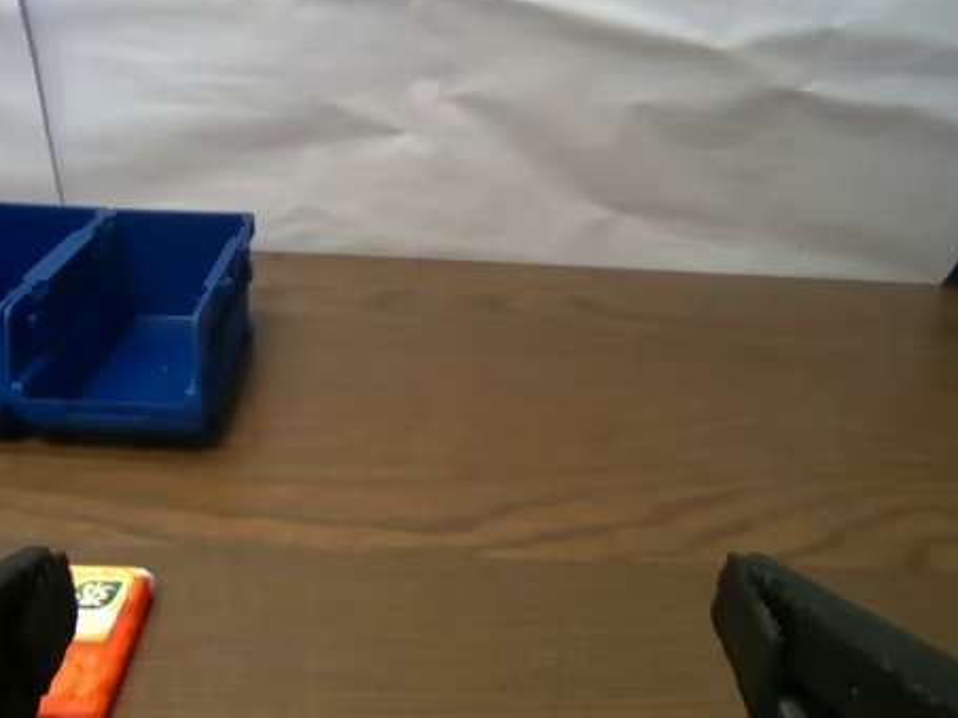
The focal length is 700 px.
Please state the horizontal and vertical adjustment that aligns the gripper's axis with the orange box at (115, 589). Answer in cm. 11.6 cm to the left, 14.3 cm down
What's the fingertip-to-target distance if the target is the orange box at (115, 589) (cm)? 22.0 cm
